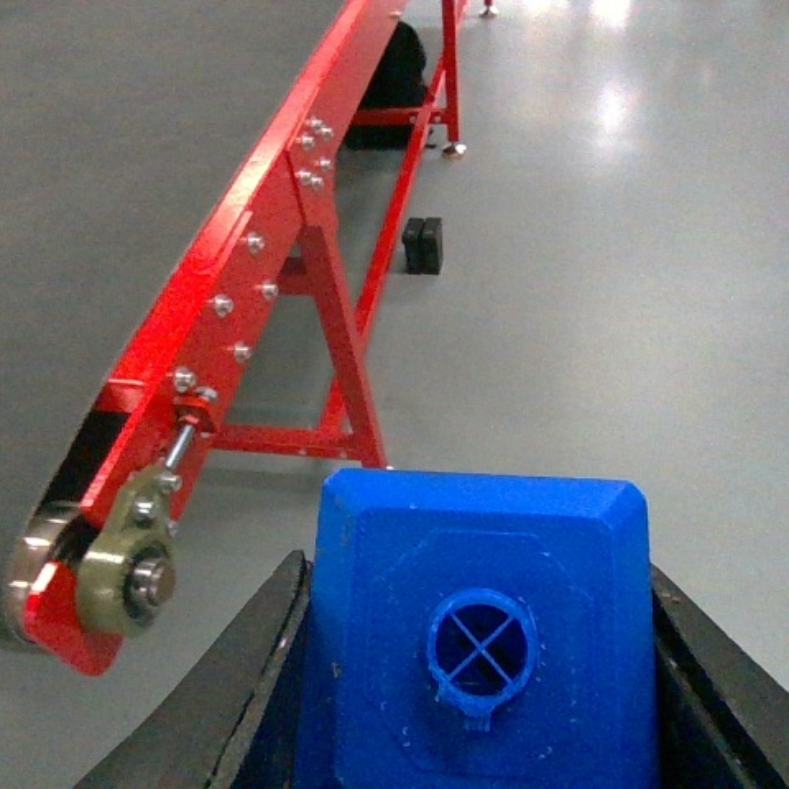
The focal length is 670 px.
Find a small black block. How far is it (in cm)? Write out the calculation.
Pixel: (428, 245)
Edges: (422, 217), (422, 273)
Size in pixels = 273 - 217 = 56 px
Real size ~ 15.1 cm
Distance from the camera = focal length * real size / size in pixels = 670 * 15.1 / 56 = 180.7 cm
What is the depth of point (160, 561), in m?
0.416
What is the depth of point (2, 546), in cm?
38.7
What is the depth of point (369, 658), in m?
0.080
